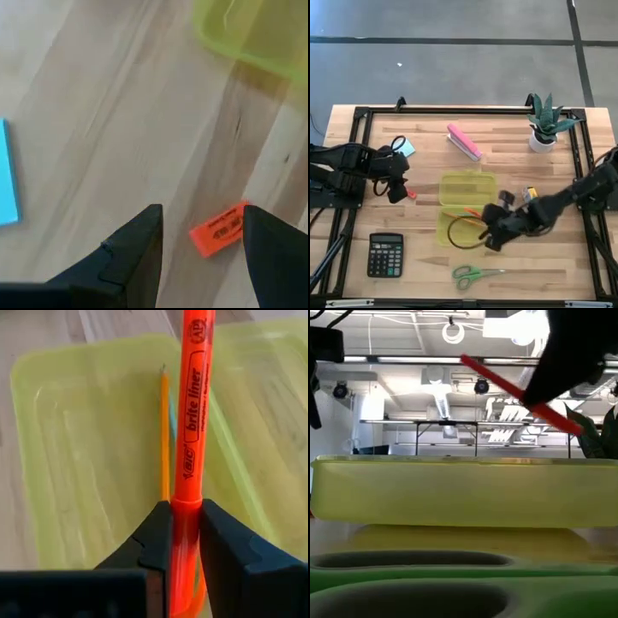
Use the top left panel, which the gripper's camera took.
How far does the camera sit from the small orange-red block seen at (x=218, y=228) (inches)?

about 8.6 inches

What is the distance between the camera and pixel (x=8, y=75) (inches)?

about 10.3 inches

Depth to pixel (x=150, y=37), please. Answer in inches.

about 10.0 inches

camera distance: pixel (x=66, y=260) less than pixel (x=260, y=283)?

no

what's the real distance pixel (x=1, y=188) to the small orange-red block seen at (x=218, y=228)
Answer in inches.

about 6.2 inches

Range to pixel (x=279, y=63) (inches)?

about 9.4 inches

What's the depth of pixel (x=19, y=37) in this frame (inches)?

about 10.4 inches

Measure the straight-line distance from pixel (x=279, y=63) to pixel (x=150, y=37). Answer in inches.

about 3.9 inches

